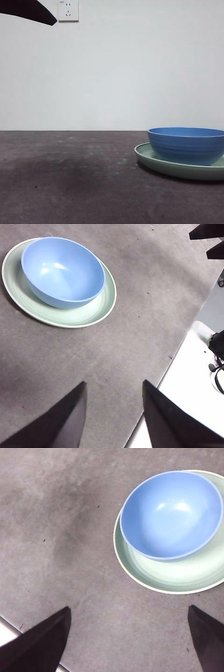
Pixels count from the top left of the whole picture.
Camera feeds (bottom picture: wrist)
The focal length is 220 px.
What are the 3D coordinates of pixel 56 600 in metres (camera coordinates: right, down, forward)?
(-0.091, 0.067, 0.371)

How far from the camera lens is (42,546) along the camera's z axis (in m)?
0.426

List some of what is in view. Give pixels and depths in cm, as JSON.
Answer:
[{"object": "blue bowl", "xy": [171, 514], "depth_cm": 34.9}]

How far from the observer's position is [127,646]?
0.301m

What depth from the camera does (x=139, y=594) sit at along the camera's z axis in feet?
1.060

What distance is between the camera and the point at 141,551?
295mm

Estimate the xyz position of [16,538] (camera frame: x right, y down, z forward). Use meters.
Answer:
(-0.189, -0.043, 0.459)

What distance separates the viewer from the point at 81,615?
0.344 meters

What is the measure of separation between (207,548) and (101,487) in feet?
0.768

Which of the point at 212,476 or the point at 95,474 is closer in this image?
the point at 212,476

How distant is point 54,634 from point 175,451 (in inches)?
15.81

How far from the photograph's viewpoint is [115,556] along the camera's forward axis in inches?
14.30

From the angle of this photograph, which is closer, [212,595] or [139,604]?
[212,595]

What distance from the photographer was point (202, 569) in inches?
11.70

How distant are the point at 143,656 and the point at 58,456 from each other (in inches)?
17.87

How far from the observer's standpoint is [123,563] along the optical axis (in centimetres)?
32.8

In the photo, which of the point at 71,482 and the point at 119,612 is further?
the point at 71,482

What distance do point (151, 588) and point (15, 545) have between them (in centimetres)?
29.5
